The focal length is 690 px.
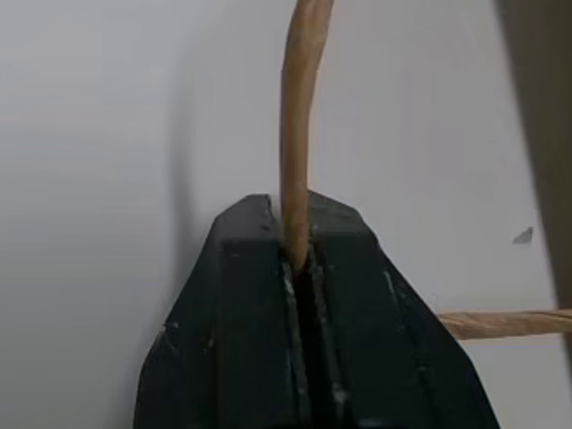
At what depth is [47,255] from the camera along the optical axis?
88 millimetres

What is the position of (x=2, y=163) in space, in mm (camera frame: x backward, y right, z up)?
(-88, -38, 7)

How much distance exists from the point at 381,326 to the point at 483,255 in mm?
50

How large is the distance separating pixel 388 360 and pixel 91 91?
0.056 m

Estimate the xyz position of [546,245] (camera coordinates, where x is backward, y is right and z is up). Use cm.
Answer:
(-12.3, 4.4, -0.5)

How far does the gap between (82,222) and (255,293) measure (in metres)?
0.033

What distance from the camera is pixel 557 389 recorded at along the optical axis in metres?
0.115

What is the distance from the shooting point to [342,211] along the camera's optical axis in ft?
0.287

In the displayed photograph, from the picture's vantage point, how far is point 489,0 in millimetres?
133

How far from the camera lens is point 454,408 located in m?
0.065

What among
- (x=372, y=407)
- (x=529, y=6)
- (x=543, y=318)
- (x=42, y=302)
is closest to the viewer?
(x=372, y=407)

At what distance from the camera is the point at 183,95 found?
0.101 metres

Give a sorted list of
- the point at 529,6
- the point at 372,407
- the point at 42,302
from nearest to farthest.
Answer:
the point at 372,407 → the point at 42,302 → the point at 529,6

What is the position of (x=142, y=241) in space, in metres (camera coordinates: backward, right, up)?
(-0.095, -0.020, -0.004)

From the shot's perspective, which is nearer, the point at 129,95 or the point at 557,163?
the point at 129,95

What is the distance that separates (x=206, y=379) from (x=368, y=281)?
0.020 m

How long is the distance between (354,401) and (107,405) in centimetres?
3.9

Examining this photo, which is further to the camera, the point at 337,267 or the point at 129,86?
the point at 129,86

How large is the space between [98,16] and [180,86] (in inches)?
0.63

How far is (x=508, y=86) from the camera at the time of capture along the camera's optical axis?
0.428 feet

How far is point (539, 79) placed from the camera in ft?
0.446

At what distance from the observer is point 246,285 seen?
0.235 feet

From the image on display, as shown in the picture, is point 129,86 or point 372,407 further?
point 129,86
